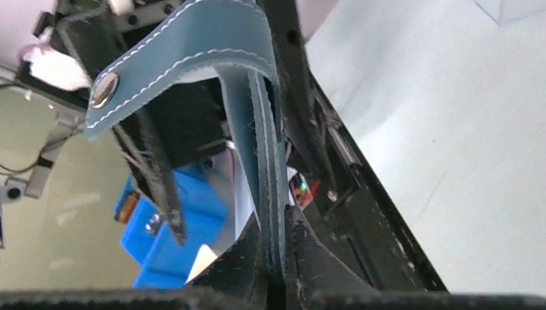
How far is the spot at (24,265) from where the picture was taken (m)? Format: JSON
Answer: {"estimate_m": 1.399}
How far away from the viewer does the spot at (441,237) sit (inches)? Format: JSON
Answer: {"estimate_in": 17.7}
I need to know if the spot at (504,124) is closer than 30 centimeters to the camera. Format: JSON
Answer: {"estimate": false}
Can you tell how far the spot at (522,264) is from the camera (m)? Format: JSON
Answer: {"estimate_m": 0.377}
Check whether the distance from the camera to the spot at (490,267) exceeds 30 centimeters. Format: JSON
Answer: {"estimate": true}
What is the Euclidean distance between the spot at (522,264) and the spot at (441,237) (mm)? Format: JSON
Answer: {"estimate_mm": 87}
